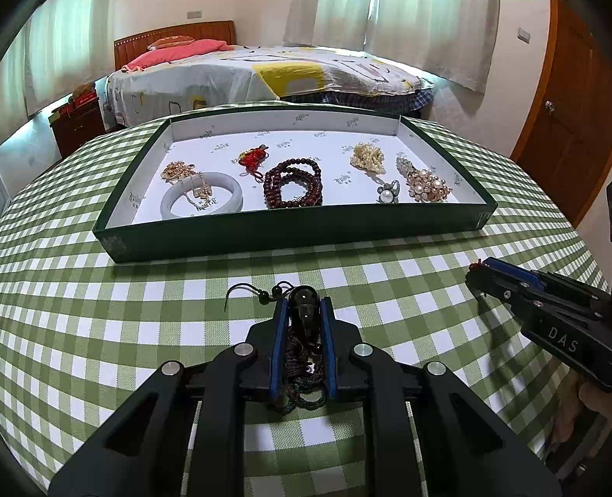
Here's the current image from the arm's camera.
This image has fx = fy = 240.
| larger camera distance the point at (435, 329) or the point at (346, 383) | point at (435, 329) |
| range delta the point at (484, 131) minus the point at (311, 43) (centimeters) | -27.2 |
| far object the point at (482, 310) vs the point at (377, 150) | point at (377, 150) |
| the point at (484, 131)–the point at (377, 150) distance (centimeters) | 161.7 |
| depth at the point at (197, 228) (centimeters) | 12.8 |
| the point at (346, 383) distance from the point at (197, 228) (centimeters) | 11.1 |
